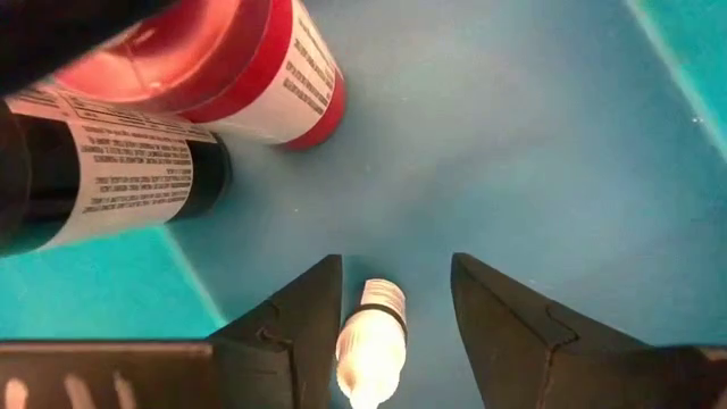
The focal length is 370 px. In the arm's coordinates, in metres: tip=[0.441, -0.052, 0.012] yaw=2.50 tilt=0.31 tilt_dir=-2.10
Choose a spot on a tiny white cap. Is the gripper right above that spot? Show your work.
Tiny white cap: at (372, 339)
Where the gripper would land: (397, 262)
Offset right in the picture: about -0.008 m
Offset up in the picture: about -0.010 m
Picture right, in the arm's axes = (cos(yaw), sin(yaw)) = (cos(2.50), sin(2.50)) = (-0.801, 0.598)
Picture up, in the arm's axes = (-sin(yaw), cos(yaw)) = (-0.598, -0.801)
Move = offset right * picture right + offset up * picture up = -0.008 * (-0.801, 0.598) + (-0.010) * (-0.598, -0.801) = (0.012, 0.003) m
New position = tip + move = (0.441, -0.052) + (0.012, 0.003) = (0.453, -0.049) m
Distance to move = sqrt(0.012^2 + 0.003^2) = 0.012 m
Lined up (within 0.02 m)? 0.012 < 0.02, so yes
